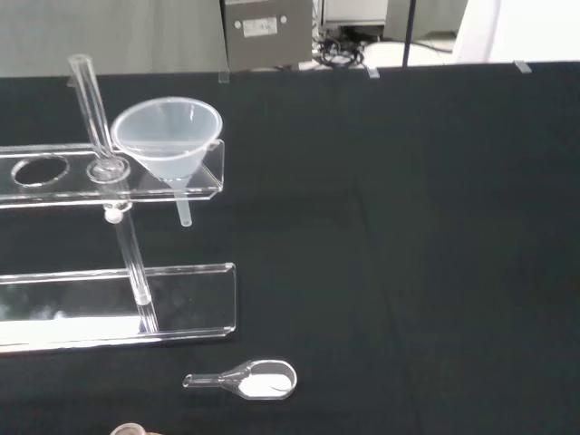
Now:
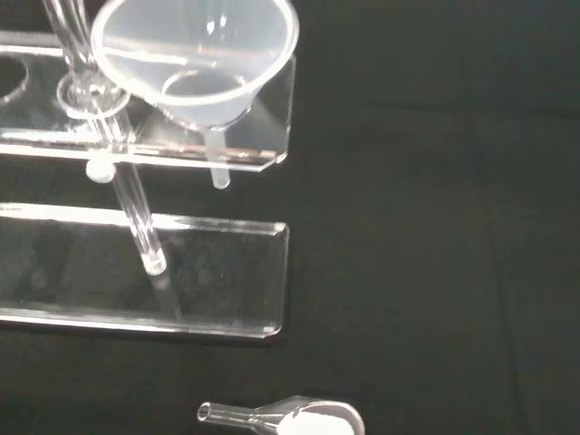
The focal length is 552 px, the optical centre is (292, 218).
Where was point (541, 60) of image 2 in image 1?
[404, 144]
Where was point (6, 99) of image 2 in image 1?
[56, 178]
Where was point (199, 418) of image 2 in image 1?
[184, 385]
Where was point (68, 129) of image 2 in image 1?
[94, 189]
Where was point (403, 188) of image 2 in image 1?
[314, 234]
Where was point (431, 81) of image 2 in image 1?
[329, 165]
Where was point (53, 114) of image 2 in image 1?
[84, 182]
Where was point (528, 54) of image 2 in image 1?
[395, 142]
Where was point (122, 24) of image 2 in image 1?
[124, 129]
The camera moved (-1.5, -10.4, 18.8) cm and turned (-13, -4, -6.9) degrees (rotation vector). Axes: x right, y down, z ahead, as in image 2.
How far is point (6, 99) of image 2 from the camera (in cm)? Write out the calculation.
Match in image 1: (56, 178)
Lens distortion: small
Without the rotation = (56, 178) rotated by (13, 4, 6.9) degrees = (104, 24)
Disparity in x = 104 - 6 = 98 px
Pixels from centre = 104 - 292 = -188 px
Depth = (focal length * move right - pixels from centre * move ahead) / disparity = (552 * (-1.5) - (-188) * 18.8) / 98 = (-828 - (-3534.4)) / 98 = 2706.4 / 98 = 27.6 cm
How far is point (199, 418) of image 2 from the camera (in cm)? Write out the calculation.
Match in image 1: (184, 385)
Lens distortion: small
Without the rotation = (184, 385) rotated by (13, 4, 6.9) degrees = (216, 243)
Disparity in y = 243 - 418 = -175 px
Pixels from centre = 243 - 218 = 25 px
Depth = (focal length * move down - pixels from centre * move ahead) / disparity = (552 * (-10.4) - 25 * 18.8) / (-175) = (-5740.8 - 470) / (-175) = -6210.8 / (-175) = 35.5 cm
